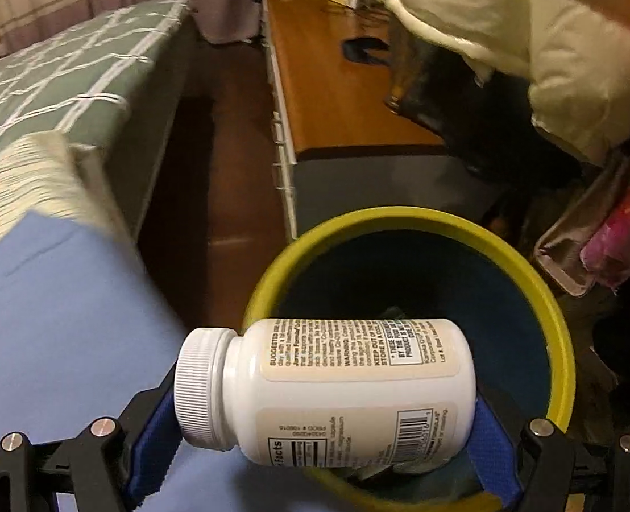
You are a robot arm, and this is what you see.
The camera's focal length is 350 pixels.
The camera is separated from the point at (479,33) by twenty-three centimetres.
In this image, the depth of the point at (486,361) is roughly twenty-nine centimetres.
From where the picture was taken, the point at (190,418) is about eight centimetres away.
The distance of the point at (417,88) from the point at (471,380) is about fifty-seven centimetres.
Looking through the camera, the point at (385,25) is about ninety-nine centimetres away.
The depth of the point at (471,380) is eight centimetres.
The camera sees the point at (465,354) at a depth of nine centimetres.
From the viewpoint of this photo, the point at (417,88) is fifty-three centimetres away.
